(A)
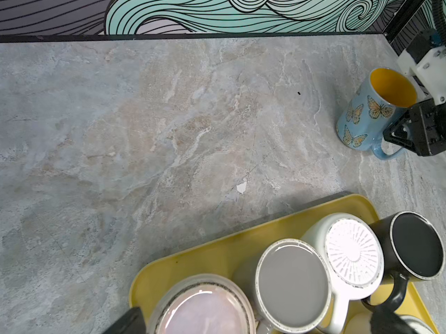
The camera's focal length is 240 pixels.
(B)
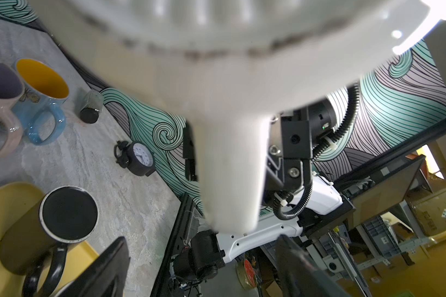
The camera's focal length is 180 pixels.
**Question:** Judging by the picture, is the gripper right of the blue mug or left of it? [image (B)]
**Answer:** Right.

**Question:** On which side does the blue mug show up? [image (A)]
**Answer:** Right.

